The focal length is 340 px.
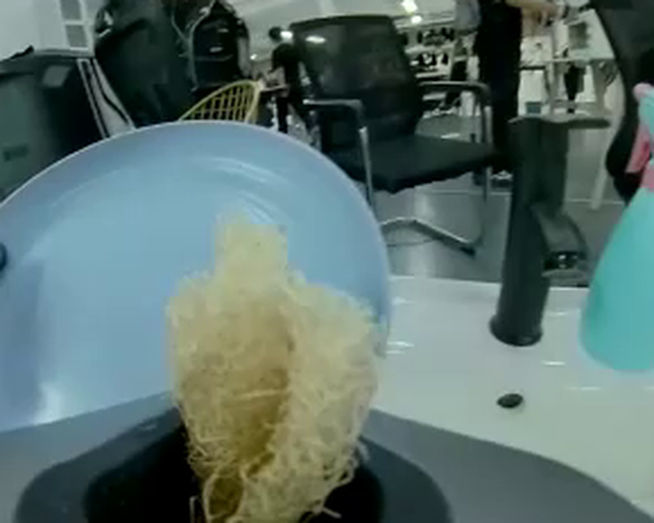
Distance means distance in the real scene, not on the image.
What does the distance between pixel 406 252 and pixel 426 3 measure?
15.673 ft

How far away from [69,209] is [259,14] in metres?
6.131

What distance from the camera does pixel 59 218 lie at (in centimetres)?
18.3

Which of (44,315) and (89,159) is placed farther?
(89,159)

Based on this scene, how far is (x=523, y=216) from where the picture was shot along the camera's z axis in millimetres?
243

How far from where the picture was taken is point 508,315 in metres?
0.280

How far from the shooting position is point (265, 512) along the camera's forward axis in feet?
0.239

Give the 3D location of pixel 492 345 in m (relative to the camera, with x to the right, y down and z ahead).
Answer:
(0.140, 0.071, 0.285)

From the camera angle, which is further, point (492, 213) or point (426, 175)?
point (492, 213)

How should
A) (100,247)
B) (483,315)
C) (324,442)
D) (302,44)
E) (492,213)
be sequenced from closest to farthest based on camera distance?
(324,442) < (100,247) < (483,315) < (302,44) < (492,213)

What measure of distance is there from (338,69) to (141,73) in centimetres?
69.5

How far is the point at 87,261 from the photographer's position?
0.588 feet

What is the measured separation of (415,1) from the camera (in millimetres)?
4241

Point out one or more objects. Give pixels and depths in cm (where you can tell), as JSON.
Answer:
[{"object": "teal spray bottle", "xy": [639, 245]}, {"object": "black faucet", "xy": [523, 236], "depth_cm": 24.8}, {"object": "plate", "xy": [93, 304], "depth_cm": 17.0}, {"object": "sponge", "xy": [263, 406]}]

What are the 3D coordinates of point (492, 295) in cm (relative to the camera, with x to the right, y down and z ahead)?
(16.1, 3.4, 33.2)

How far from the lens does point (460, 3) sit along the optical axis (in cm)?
160.9

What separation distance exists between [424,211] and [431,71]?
4.223 m

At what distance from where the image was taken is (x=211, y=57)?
4.318 feet
